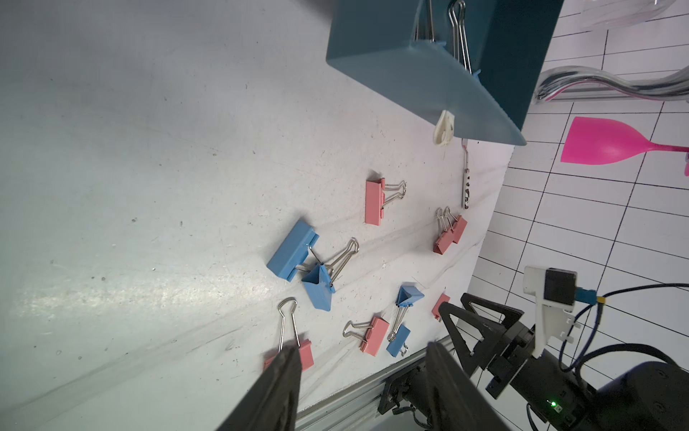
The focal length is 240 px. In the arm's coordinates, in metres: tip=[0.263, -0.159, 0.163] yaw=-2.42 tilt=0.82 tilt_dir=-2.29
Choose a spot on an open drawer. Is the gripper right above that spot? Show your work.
Open drawer: at (410, 74)
Where the gripper would land: (219, 236)
Offset right in the image: about 0.069 m
Offset up in the image: about 0.099 m
Image right, in the arm's axes = (cos(yaw), sin(yaw)) = (cos(-2.42), sin(-2.42)) = (-0.751, -0.661)
Image up, in the arm's axes = (-sin(yaw), cos(yaw)) = (0.661, -0.751)
Move = offset right * image right + offset up * image up = 0.069 * (-0.751, -0.661) + 0.099 * (0.661, -0.751) = (0.014, -0.120) m
Goal = tip + move = (0.263, -0.159) + (0.014, -0.120) = (0.277, -0.279) m
Length of the move = sqrt(0.014^2 + (-0.120)^2) = 0.121 m
Lined up (within 0.02 m)? 0.121 >= 0.02, so no
